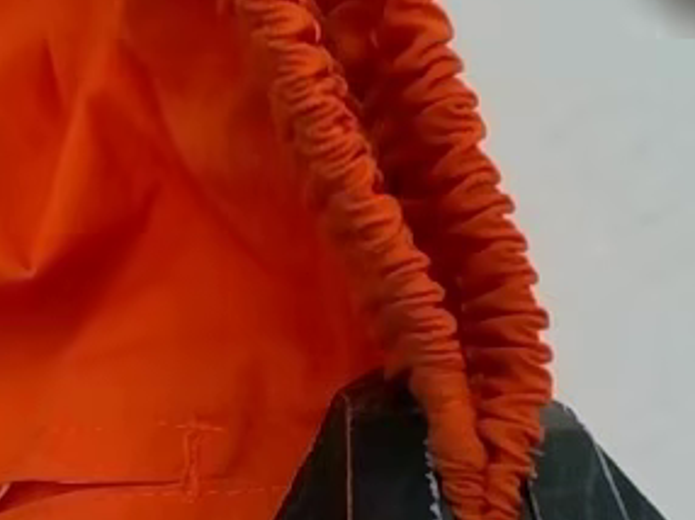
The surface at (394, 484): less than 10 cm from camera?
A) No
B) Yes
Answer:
B
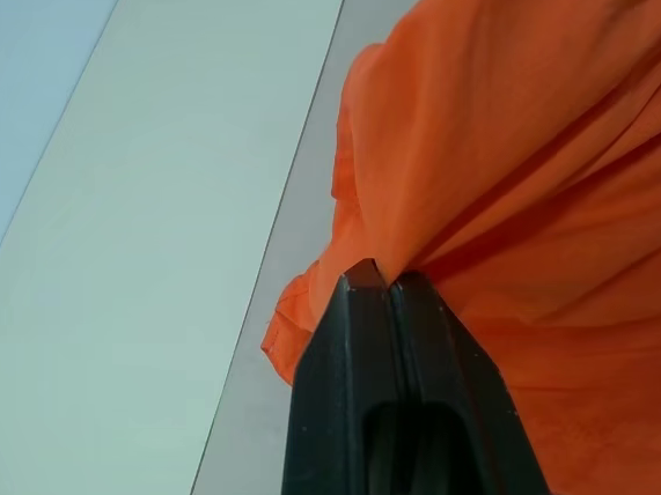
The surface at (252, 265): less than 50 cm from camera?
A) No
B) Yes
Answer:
B
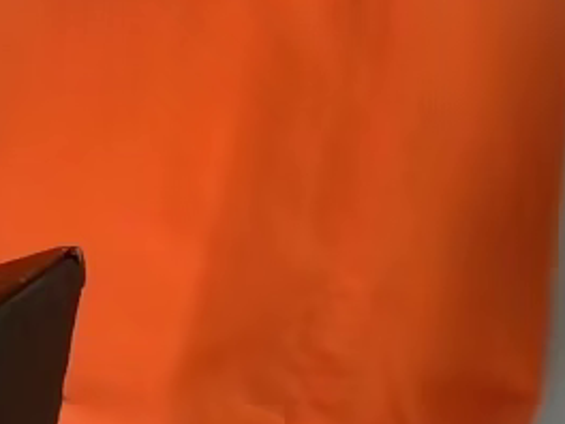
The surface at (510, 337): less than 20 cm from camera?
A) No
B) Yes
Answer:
B
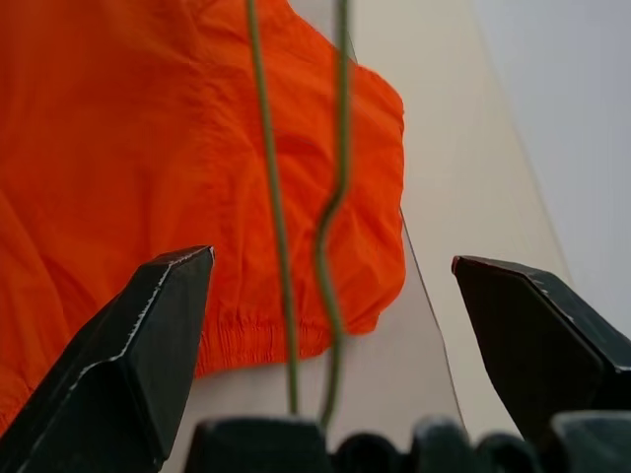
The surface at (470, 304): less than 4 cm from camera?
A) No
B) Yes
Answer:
A
